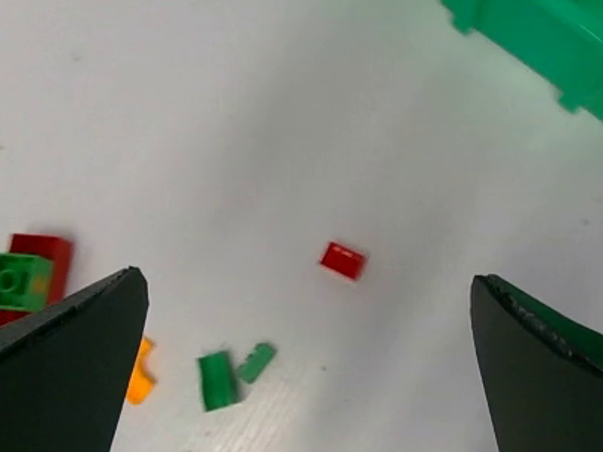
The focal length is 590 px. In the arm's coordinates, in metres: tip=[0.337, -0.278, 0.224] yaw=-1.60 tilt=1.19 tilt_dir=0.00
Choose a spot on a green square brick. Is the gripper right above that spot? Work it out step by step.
Green square brick: at (14, 283)
Spot straight below the gripper: (349, 349)
Gap right in the image ≈ -0.193 m
Gap up in the image ≈ 0.033 m
Image right, in the arm's axes = (cos(yaw), sin(yaw)) = (cos(-1.60), sin(-1.60)) = (-0.029, -1.000)
Image up, in the arm's axes = (-sin(yaw), cos(yaw)) = (1.000, -0.029)
Move = gap right * image right + gap up * image up = -0.193 * (-0.029, -1.000) + 0.033 * (1.000, -0.029) = (0.039, 0.192) m
Target = tip + move = (0.337, -0.278) + (0.039, 0.192) = (0.376, -0.086) m
Distance to move = sqrt(0.039^2 + 0.192^2) = 0.196 m
Lined up (within 0.02 m)? 0.196 >= 0.02, so no
